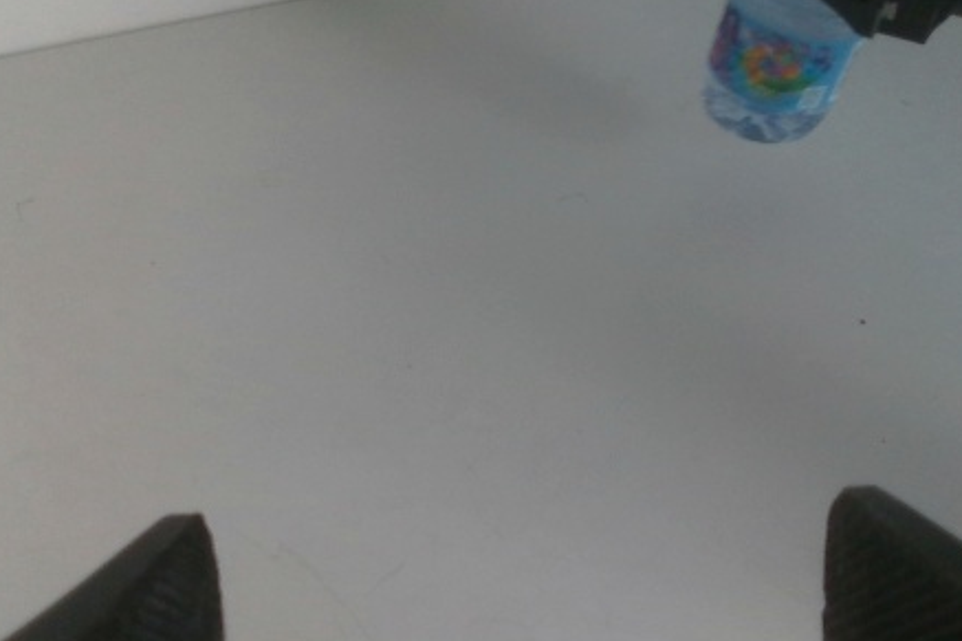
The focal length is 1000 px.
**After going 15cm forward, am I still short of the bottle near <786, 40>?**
Yes

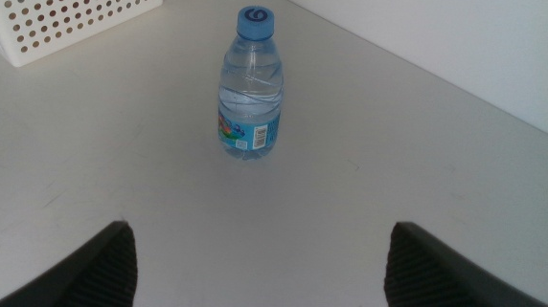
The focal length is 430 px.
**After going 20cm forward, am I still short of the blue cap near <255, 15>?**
Yes

